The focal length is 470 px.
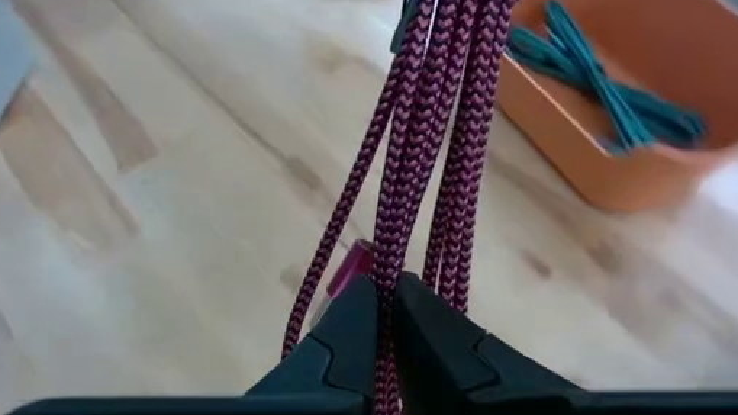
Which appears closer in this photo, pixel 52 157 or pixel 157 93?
pixel 52 157

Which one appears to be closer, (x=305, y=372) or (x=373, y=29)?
(x=305, y=372)

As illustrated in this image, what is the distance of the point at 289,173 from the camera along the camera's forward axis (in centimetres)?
32.3

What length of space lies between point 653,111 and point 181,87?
35.4 cm

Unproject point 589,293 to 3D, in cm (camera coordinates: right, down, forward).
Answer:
(13.4, 5.3, 29.1)

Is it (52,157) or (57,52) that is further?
(57,52)

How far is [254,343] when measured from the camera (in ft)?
0.846

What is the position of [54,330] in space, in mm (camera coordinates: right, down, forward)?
(-176, 68, 252)

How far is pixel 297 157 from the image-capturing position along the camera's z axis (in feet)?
1.085

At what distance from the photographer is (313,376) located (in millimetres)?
62

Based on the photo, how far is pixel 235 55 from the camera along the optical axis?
38.3 centimetres

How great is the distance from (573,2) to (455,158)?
14.37 inches

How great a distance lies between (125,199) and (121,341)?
0.316ft

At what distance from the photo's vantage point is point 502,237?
30.9 centimetres

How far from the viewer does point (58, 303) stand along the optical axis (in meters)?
0.260

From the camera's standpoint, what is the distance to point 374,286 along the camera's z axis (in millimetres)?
101

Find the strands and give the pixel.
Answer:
(444, 121)

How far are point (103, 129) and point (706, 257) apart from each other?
41.9 cm
